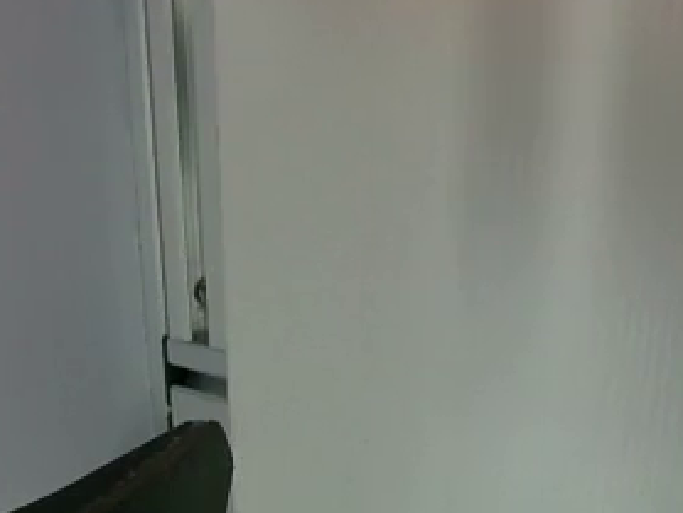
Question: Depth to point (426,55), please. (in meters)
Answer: ~0.256 m.

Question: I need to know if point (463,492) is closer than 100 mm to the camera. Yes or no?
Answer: No.

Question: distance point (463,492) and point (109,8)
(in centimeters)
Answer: ~19.3 cm.

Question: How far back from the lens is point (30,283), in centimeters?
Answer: ~34.7 cm.

